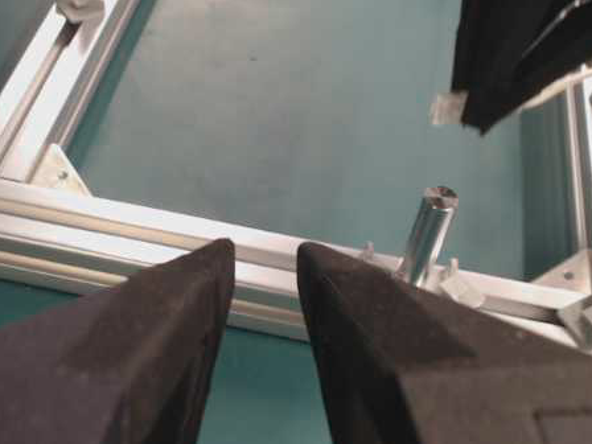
- i need the depth for the spot at pixel [345, 221]
Answer in cm. Number only.
= 39.3
- i need the depth for the spot at pixel [575, 216]
Answer in cm. Number only.
= 39.8
- i need the depth for the spot at pixel [36, 197]
Answer in cm. Number only.
= 34.1
- i need the depth for the spot at pixel [221, 87]
Answer in cm. Number only.
= 44.3
- i need the depth for the spot at pixel [64, 102]
Answer in cm. Number only.
= 38.6
- i need the depth for the spot at pixel [436, 386]
Answer in cm. Number only.
= 7.6
